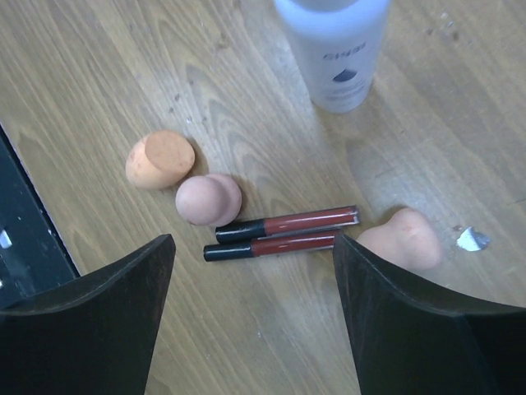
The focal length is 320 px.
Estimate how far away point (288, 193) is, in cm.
23.8
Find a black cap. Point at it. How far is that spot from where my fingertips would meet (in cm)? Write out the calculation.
Where the fingertips would meet: at (252, 242), depth ~ 14.9 cm
Black cap: at (216, 253), depth ~ 24.1 cm
Forward = object depth - fingertip depth = 24.1 - 14.9 = 9.2 cm
Right of the fingertips ~ -3.0 cm
Down from the fingertips ~ 2.0 cm
Straight-line distance = sqrt(forward**2 + right**2 + down**2) = sqrt(9.2**2 + (-3.0)**2 + 2.0**2) = 9.9 cm
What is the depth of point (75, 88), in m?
0.281
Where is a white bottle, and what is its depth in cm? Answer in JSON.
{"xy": [334, 36], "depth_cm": 11.3}
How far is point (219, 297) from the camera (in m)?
0.255
